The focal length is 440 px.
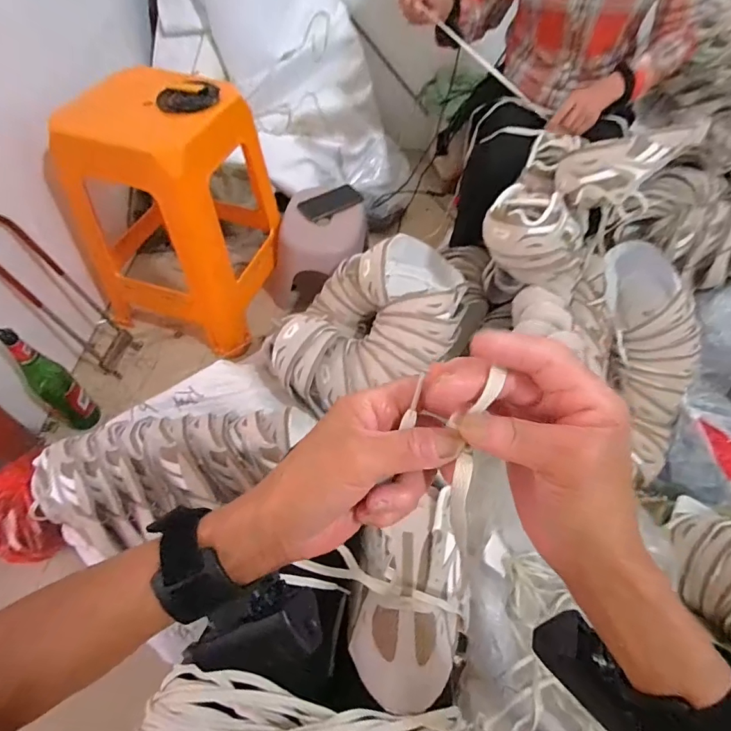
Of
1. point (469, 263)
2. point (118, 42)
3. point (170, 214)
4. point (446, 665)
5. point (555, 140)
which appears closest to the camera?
point (446, 665)

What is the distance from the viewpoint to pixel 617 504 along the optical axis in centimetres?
19.3

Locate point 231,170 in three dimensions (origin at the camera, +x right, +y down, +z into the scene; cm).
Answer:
(-35.9, -51.1, 119.5)

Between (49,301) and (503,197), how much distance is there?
3.112 ft

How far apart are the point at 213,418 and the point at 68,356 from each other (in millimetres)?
541

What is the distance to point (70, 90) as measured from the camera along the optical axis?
1071 mm

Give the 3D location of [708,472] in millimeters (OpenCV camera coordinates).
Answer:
(666, 211, 859)

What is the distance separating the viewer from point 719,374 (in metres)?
1.021

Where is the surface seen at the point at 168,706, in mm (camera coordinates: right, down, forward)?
(-175, 304, 359)

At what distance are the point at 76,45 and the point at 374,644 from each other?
4.591 ft

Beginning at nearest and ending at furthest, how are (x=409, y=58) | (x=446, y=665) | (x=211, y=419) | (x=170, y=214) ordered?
(x=446, y=665)
(x=211, y=419)
(x=170, y=214)
(x=409, y=58)

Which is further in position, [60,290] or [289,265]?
[289,265]

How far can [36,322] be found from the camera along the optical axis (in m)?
0.935

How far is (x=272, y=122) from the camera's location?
1288mm

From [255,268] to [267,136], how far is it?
0.502 m

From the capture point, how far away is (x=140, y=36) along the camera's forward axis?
126.3 centimetres

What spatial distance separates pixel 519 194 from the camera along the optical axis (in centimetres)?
82.3

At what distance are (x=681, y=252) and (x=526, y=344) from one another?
1.140 meters

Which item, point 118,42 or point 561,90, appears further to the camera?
point 118,42

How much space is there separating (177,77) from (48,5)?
1.342ft

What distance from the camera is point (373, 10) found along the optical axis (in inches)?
54.19

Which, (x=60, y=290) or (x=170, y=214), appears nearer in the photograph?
(x=170, y=214)

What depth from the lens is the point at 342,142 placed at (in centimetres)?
138.4
